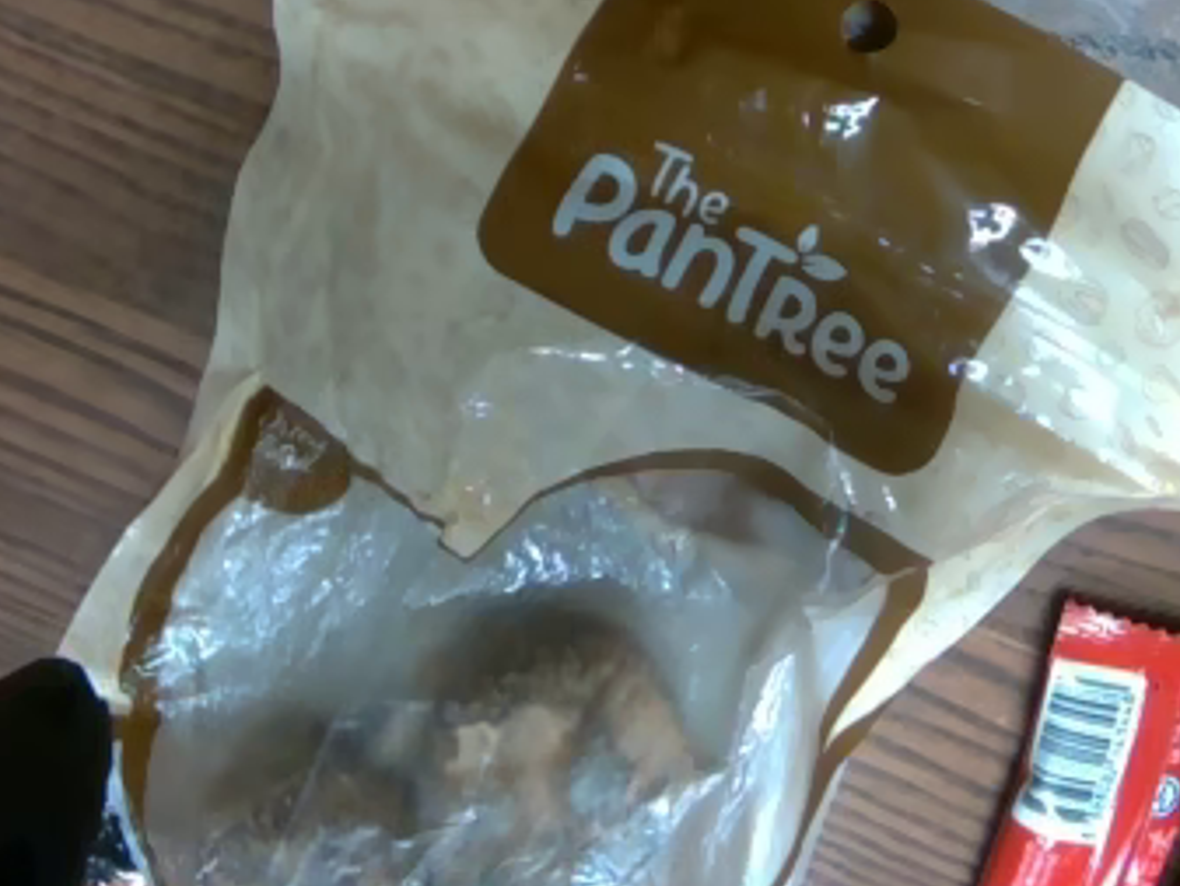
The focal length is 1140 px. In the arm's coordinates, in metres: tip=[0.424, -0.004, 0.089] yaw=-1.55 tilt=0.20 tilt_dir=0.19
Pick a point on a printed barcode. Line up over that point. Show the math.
Printed barcode: at (1090, 705)
Where the gripper would land: (696, 444)
Gap right in the image ≈ 0.066 m
Gap up in the image ≈ -0.052 m
Image right, in the arm's axes = (cos(yaw), sin(yaw)) = (cos(-1.55), sin(-1.55)) = (0.021, -1.000)
Image up, in the arm's axes = (-sin(yaw), cos(yaw)) = (1.000, 0.021)
Move = gap right × image right + gap up × image up = 0.066 × (0.021, -1.000) + (-0.052) × (1.000, 0.021) = (-0.051, -0.067) m
Goal = tip + move = (0.424, -0.004) + (-0.051, -0.067) = (0.373, -0.071) m
Length of the move = √((-0.051)² + (-0.067)²) = 0.084 m
Lined up to begin with (within 0.02 m)? 0.084 ≥ 0.02, so no
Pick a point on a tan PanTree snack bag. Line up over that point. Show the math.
Tan PanTree snack bag: at (758, 299)
Where the gripper would land: (696, 444)
Gap right in the image ≈ 0.008 m
Gap up in the image ≈ 0.021 m
Image right, in the arm's axes = (cos(yaw), sin(yaw)) = (cos(-1.55), sin(-1.55)) = (0.021, -1.000)
Image up, in the arm's axes = (-sin(yaw), cos(yaw)) = (1.000, 0.021)
Move = gap right × image right + gap up × image up = 0.008 × (0.021, -1.000) + 0.021 × (1.000, 0.021) = (0.021, -0.008) m
Goal = tip + move = (0.424, -0.004) + (0.021, -0.008) = (0.445, -0.012) m
Length of the move = √(0.021² + (-0.008)²) = 0.022 m
Lined up to begin with (within 0.02 m)? 0.022 ≥ 0.02, so no
